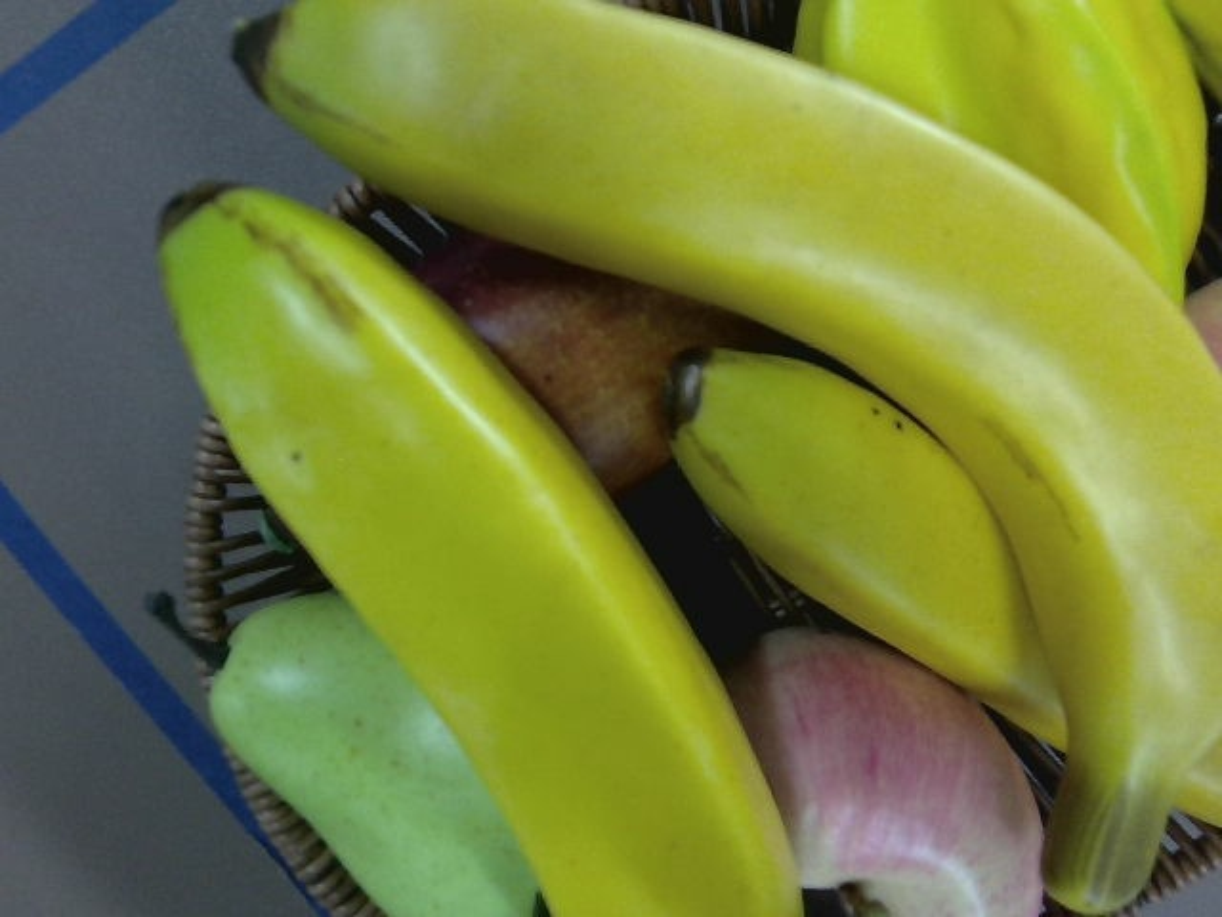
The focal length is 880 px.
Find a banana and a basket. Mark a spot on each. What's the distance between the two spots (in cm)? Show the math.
Banana: pixel (447, 507), depth ≈ 11.5 cm
Basket: pixel (243, 562), depth ≈ 19.3 cm
Difference in the image plane ≈ 6.2 cm
Depth difference = 19.3 - 11.5 = 7.8 cm
Total distance = √(difference in the image plane² + depth difference²) = √(6.2² + 7.8²) = 10.0 cm
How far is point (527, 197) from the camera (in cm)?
12.4
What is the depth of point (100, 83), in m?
0.204
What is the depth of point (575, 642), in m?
0.117
